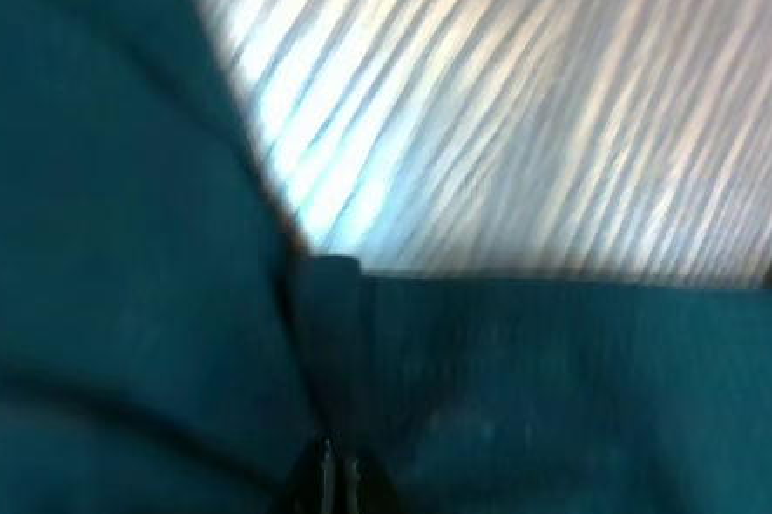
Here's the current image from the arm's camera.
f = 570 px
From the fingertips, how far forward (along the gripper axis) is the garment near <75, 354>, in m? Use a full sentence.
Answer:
The forward distance from the fingertips along the approach axis to the garment near <75, 354> is 0.035 m.
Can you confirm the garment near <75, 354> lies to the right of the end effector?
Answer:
no
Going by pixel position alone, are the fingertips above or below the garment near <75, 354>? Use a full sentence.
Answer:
In the image, the fingertips are below the garment near <75, 354>.
